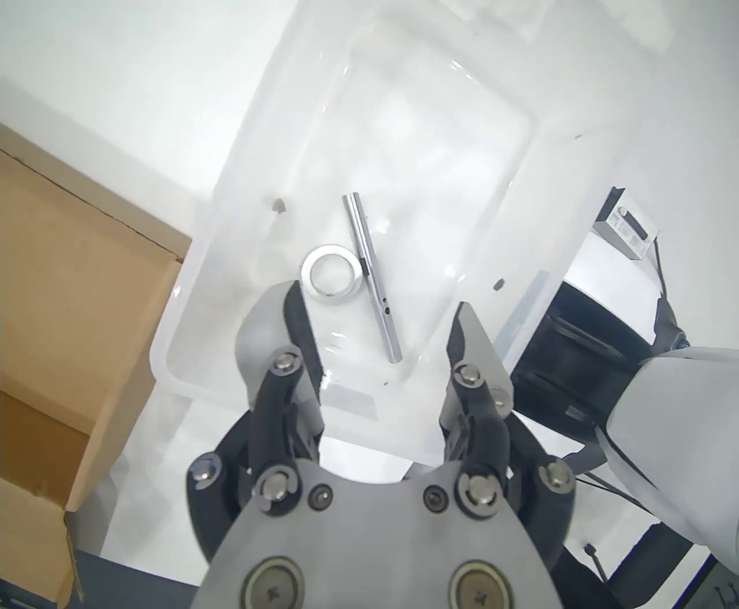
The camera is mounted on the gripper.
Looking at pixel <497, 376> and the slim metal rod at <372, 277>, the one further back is the slim metal rod at <372, 277>.
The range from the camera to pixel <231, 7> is 7.4 inches.
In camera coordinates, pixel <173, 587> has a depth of 11.9 inches.
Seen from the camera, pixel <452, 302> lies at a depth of 10.8 inches.
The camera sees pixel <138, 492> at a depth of 10.8 inches.
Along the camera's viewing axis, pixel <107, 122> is 7.7 inches out.
